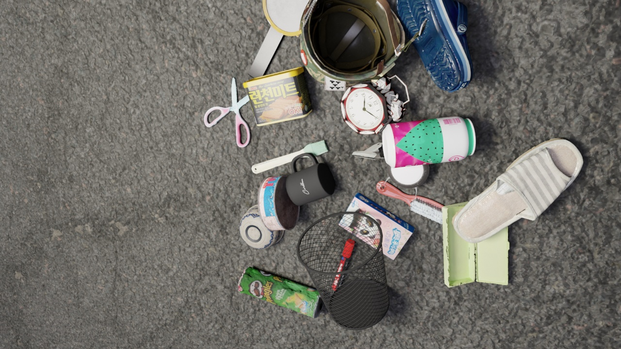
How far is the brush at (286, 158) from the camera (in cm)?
107.4
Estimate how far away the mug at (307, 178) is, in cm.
103.2
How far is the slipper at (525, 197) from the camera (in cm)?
86.5
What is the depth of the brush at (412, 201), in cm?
97.9
